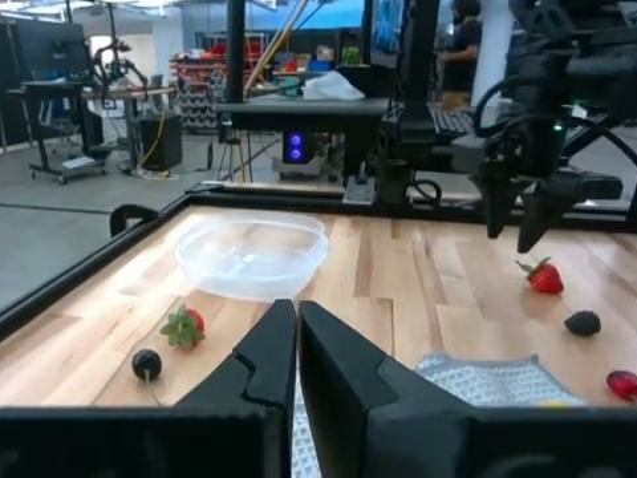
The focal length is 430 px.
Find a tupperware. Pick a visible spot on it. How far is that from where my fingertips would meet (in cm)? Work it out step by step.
Where the fingertips would meet: at (297, 318), depth: about 11.0 cm
Tupperware: at (252, 255), depth: about 56.9 cm
Ahead = object depth - fingertip depth = 56.9 - 11.0 = 45.9 cm
Right of the fingertips: about -1.6 cm
Down from the fingertips: about -0.3 cm
Straight-line distance = sqrt(ahead^2 + right^2 + down^2) = sqrt(45.9^2 + (-1.6)^2 + (-0.3)^2) = 45.9 cm
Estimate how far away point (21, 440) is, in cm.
3.5
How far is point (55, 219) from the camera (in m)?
2.938
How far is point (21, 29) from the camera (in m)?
4.155
